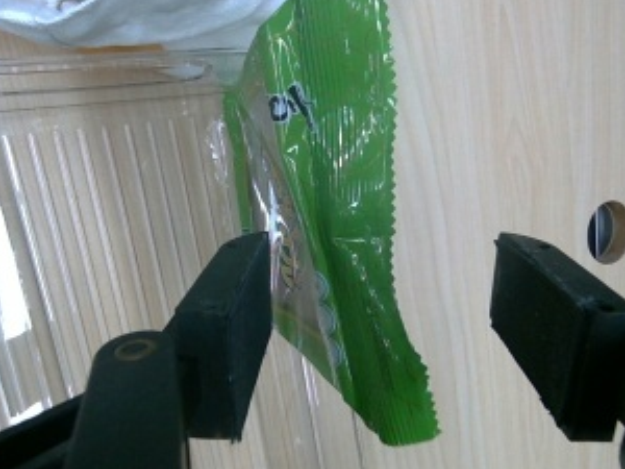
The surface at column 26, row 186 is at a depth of 22.0 cm.
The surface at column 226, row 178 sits 24.6 cm from the camera.
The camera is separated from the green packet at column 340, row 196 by 11.4 cm.
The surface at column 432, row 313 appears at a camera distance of 29.3 cm.
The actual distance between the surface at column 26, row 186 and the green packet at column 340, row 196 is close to 17.6 cm.
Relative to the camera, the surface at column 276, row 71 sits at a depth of 11.2 cm.
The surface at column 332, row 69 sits 10.9 cm from the camera.
